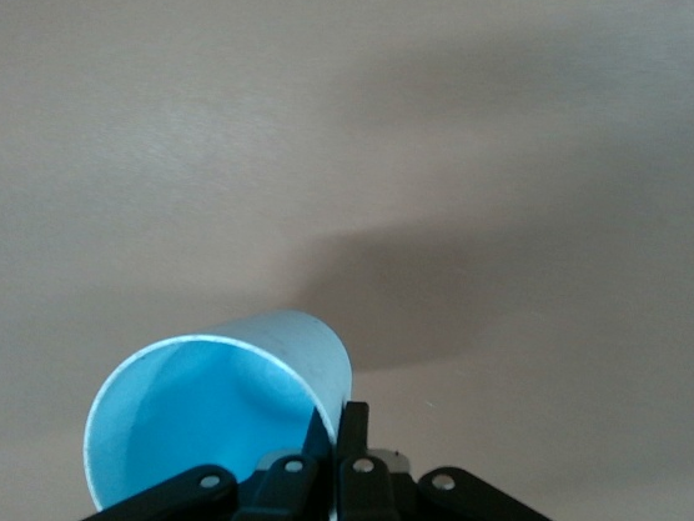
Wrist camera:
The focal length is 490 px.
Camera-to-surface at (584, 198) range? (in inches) 8.9 inches
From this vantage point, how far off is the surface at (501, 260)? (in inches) 9.3 inches
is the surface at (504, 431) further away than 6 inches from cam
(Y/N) Y
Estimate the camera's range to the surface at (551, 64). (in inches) 8.3 inches
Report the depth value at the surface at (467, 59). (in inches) 8.4 inches
